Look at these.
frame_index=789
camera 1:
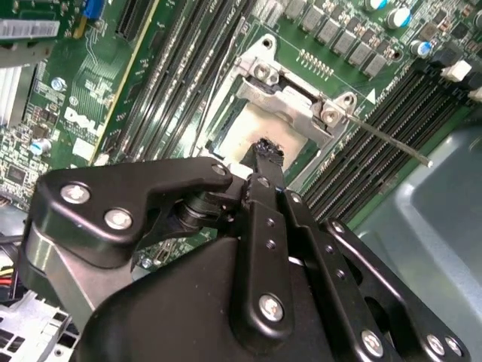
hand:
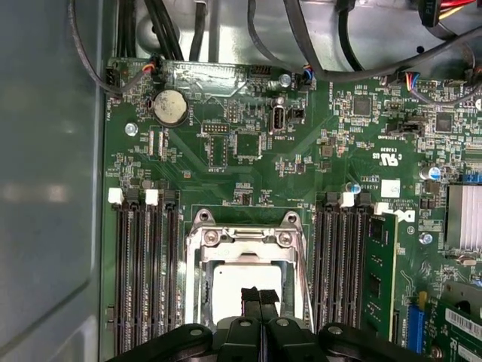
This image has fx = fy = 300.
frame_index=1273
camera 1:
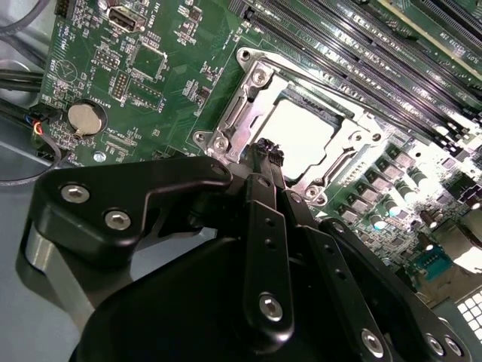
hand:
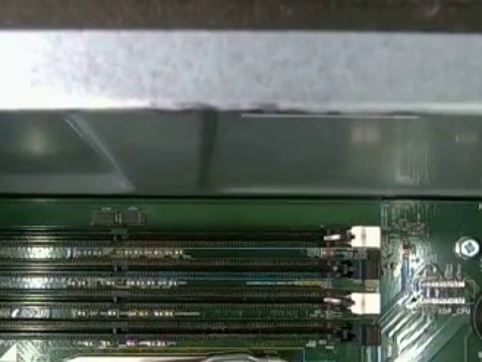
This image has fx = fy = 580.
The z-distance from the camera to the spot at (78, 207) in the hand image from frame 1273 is 19.2 cm.
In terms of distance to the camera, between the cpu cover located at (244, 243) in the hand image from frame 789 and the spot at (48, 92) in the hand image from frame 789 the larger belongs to the cpu cover located at (244, 243) in the hand image from frame 789.
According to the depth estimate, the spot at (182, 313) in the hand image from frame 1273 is 18.9 cm from the camera.
